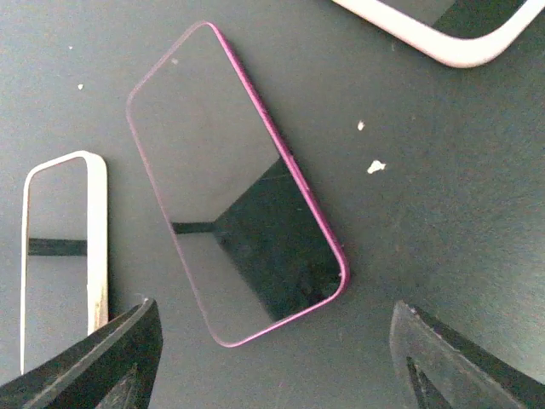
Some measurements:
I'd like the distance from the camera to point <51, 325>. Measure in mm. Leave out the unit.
204
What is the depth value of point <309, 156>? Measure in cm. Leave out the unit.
14
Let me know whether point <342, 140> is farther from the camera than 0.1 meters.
Yes.
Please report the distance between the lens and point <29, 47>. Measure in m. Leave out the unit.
0.28
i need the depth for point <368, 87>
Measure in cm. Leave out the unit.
13
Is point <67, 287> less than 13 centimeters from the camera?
No.
